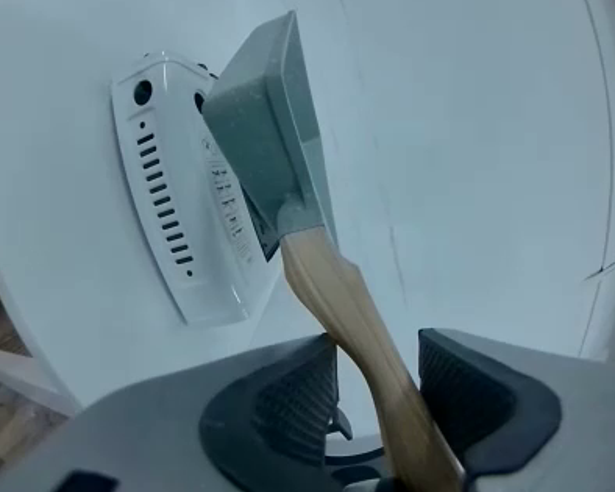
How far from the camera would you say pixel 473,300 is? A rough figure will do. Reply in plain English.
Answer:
Depth: 29 in.
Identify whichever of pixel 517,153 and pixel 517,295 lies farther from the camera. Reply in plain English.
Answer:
That's pixel 517,295.
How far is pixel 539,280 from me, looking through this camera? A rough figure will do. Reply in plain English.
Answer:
Close to 27 in.
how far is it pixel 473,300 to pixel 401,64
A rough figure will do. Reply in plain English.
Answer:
roughly 34 in
